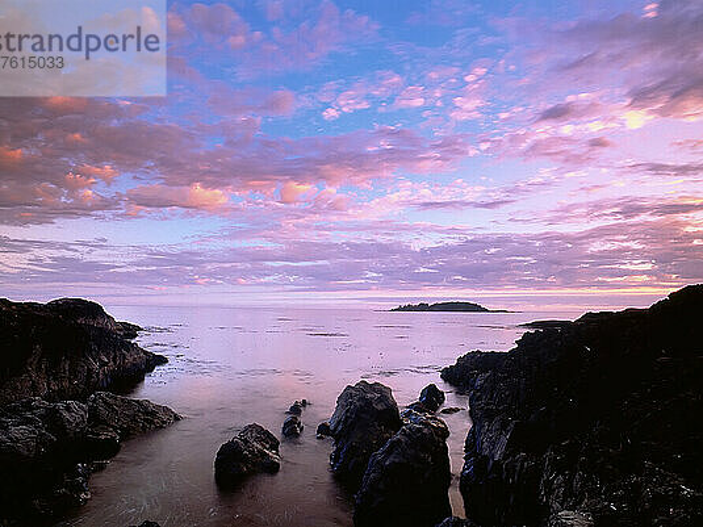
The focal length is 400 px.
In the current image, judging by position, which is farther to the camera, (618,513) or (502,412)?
(502,412)

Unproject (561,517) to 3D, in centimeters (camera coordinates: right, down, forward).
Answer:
(563, 680, 1056)

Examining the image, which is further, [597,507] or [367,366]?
[367,366]

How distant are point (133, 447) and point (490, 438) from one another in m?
26.4

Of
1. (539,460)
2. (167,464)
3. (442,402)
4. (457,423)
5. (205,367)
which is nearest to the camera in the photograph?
(539,460)

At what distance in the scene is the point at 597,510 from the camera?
35.2 ft

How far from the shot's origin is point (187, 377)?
202 feet

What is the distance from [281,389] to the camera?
5386cm

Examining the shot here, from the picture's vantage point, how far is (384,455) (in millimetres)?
20807

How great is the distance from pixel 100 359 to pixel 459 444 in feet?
151

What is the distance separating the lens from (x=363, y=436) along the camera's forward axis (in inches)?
1087

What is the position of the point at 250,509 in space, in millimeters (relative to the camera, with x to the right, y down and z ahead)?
(-5476, 13379, 21933)

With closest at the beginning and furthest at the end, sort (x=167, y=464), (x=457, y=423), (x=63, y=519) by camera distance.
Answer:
1. (x=63, y=519)
2. (x=167, y=464)
3. (x=457, y=423)

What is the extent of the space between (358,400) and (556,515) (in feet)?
68.3

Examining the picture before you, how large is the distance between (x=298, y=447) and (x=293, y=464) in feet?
12.1

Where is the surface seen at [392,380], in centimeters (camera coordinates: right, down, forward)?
(629, 1798, 6120)

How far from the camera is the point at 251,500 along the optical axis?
23.0 meters

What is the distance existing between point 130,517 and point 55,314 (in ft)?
119

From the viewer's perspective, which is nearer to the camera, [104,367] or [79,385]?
[79,385]

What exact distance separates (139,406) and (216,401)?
35.5ft

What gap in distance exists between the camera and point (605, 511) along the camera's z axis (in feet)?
34.6

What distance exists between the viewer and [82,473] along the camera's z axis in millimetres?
25032

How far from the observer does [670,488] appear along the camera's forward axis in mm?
10180
